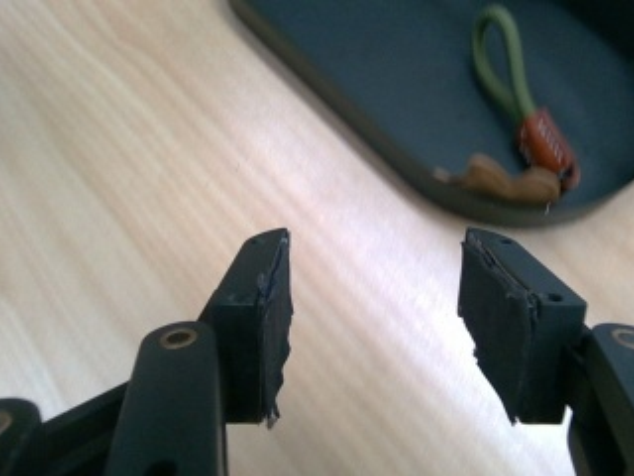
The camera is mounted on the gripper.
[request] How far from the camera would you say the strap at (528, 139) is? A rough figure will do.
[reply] 22 centimeters.
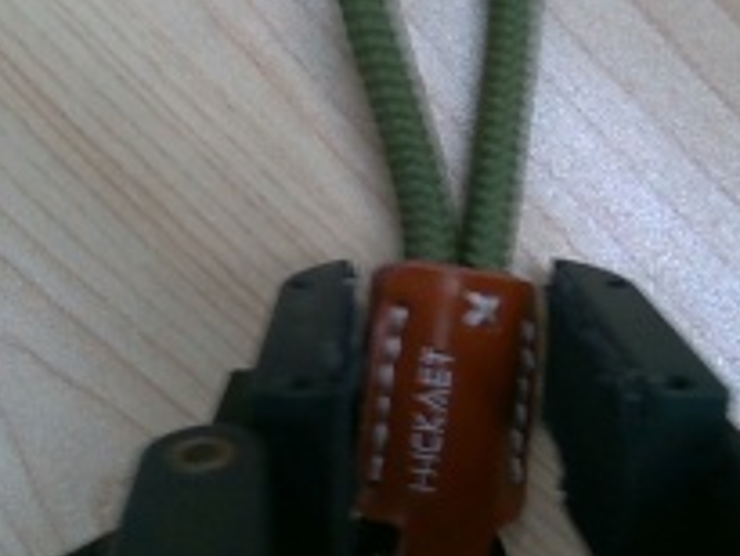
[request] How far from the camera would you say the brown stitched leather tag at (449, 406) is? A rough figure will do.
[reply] 8 centimeters.
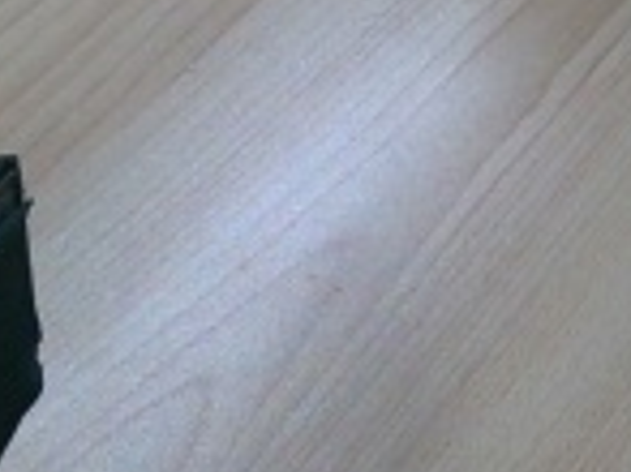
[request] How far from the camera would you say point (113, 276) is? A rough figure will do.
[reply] 19 centimeters.
